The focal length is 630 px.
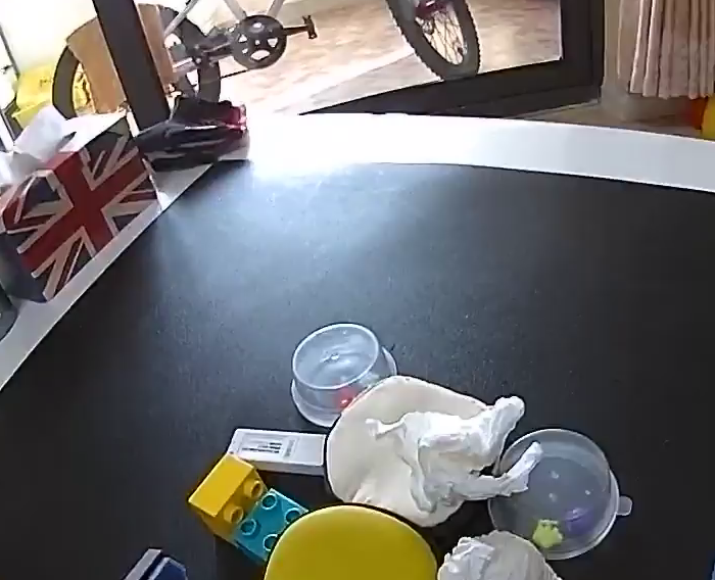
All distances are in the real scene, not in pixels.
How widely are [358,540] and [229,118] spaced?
1.809 feet

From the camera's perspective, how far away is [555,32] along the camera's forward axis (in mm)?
2048

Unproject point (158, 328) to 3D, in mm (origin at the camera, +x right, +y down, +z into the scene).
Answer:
(-144, 24, 439)

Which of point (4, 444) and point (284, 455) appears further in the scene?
point (4, 444)

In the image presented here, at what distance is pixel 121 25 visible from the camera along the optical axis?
126.9 centimetres

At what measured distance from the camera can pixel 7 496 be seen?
0.346 m

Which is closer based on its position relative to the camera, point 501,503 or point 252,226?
point 501,503

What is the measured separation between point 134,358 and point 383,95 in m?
1.304

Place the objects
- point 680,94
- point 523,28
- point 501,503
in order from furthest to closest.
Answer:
point 523,28, point 680,94, point 501,503

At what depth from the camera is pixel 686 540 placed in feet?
0.756

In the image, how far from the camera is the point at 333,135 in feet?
2.046

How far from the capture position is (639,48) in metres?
1.232

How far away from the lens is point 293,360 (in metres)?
0.345

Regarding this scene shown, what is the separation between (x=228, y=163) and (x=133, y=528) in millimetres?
409

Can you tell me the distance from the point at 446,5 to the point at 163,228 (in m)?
1.467

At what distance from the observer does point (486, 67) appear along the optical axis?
1874 millimetres

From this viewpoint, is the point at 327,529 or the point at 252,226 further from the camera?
the point at 252,226

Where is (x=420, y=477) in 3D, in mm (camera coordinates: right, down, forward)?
(26, 80, 259)

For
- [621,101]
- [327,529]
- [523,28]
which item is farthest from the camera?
[523,28]

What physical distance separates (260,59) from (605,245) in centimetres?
142.8

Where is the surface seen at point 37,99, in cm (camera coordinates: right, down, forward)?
(-147.5, -90.4, 252.4)

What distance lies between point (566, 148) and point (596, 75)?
1.176m

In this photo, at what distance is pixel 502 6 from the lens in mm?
2386
